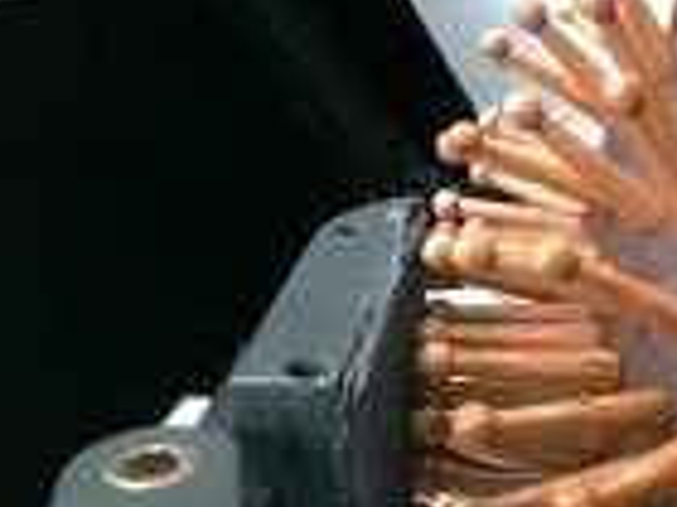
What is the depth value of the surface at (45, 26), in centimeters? 143.3 cm
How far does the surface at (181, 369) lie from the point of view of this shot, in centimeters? 153.8 cm
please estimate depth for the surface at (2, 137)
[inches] 55.3 in
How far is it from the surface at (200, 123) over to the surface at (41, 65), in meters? 0.217 m
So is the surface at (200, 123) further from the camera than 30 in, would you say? yes
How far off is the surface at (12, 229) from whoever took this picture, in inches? 55.5 in
